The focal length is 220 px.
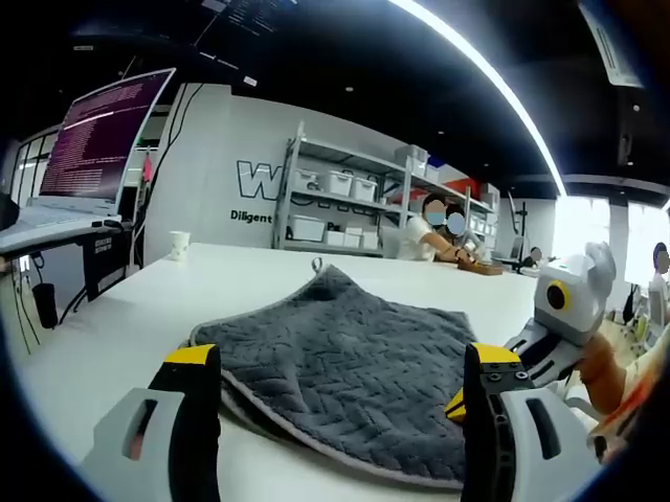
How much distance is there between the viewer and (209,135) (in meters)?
2.087

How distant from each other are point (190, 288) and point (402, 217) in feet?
8.779

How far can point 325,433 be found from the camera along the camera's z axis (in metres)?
0.115

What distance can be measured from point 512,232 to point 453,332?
621.0 cm

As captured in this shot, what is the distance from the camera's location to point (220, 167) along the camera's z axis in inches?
89.64

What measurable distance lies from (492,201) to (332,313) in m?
5.468

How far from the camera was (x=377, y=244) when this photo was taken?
296.6 centimetres

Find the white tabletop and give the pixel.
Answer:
(126, 314)

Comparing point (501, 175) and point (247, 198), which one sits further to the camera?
point (501, 175)

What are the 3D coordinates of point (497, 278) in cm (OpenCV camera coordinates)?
(96.7, 17.1, 109.2)

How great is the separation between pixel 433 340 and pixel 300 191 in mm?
2122

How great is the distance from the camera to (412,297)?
1.740ft

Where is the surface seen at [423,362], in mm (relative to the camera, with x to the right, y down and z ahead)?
(99, 131, 223)

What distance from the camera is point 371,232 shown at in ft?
9.631

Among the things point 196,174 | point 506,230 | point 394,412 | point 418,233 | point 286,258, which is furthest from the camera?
point 506,230

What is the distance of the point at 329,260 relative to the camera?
1004 mm

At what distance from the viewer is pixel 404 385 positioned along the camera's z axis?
0.180 meters

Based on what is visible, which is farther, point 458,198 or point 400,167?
point 458,198
